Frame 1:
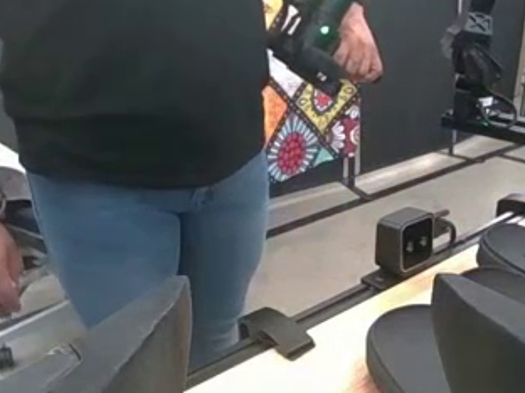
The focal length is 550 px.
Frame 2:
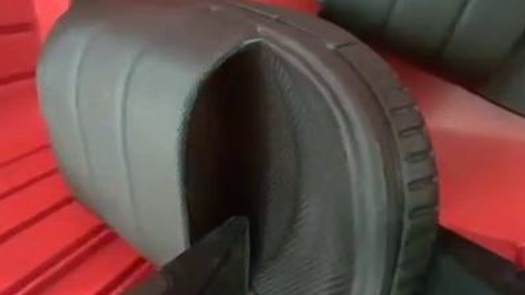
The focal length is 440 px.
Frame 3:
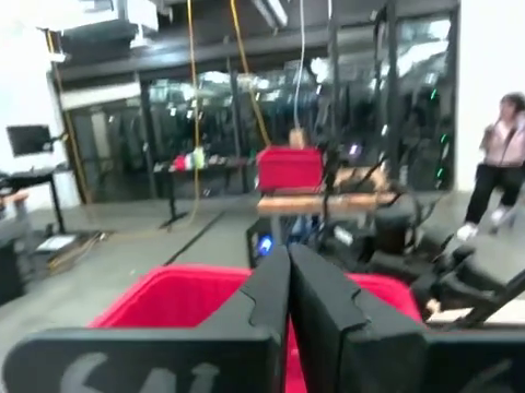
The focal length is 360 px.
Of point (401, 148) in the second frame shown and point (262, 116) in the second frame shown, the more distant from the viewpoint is point (262, 116) in the second frame shown.
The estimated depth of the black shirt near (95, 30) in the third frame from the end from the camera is 0.54 metres.
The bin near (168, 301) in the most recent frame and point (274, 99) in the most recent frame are 4.45 metres apart.
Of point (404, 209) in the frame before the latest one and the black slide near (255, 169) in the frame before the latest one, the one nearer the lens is point (404, 209) in the frame before the latest one.
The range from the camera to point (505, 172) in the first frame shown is 3.16 metres.
